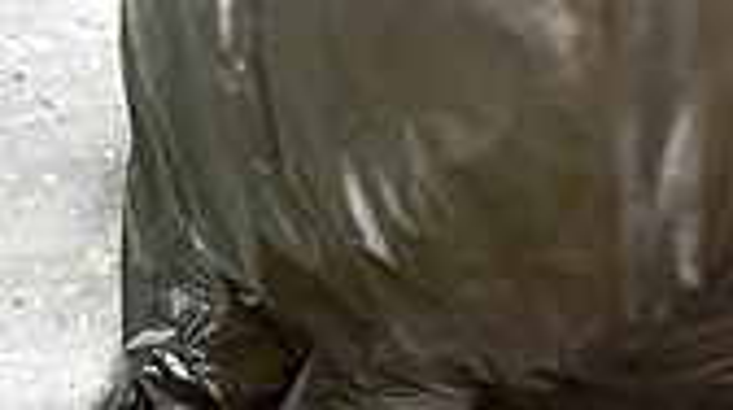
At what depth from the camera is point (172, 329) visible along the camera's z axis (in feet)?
0.555
